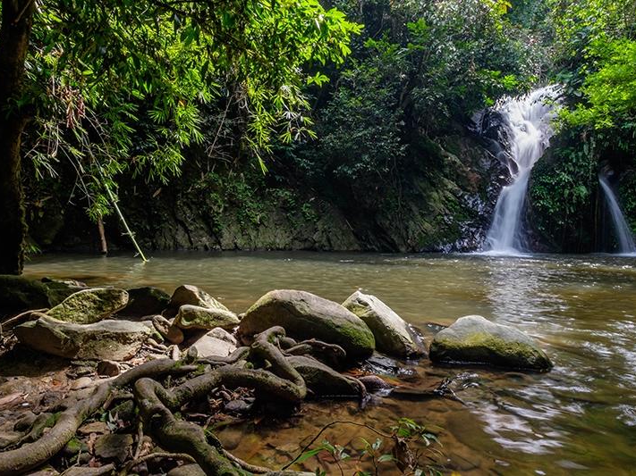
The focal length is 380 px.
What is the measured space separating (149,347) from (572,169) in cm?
1857

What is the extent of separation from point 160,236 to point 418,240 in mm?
10596

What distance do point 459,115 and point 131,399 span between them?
20.2 meters

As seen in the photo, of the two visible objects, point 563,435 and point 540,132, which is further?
point 540,132

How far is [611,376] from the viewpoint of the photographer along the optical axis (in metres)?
3.25

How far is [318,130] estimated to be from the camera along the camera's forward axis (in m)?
17.5

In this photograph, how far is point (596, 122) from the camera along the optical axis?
1341cm

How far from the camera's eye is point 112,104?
6.29 m

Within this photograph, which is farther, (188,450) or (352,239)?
(352,239)

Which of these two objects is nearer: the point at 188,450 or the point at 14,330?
the point at 188,450

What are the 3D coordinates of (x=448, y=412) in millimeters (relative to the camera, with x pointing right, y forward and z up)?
(877, 2583, -1170)

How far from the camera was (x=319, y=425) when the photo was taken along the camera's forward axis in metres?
2.33

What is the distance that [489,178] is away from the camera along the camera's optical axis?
18.1 m

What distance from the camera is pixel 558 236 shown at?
1649cm

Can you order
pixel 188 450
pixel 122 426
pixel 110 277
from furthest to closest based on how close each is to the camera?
pixel 110 277 → pixel 122 426 → pixel 188 450

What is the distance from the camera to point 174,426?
1.77 m

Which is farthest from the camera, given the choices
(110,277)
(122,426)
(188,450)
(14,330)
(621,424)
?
(110,277)

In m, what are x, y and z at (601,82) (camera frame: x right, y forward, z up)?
(8.24, 11.17, 4.52)

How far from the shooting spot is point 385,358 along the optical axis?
3582 mm

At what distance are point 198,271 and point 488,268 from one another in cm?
778

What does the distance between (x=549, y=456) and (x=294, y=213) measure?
1583cm

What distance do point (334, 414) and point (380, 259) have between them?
36.1ft

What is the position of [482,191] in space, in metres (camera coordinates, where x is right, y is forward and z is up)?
(7.62, 17.80, 2.16)
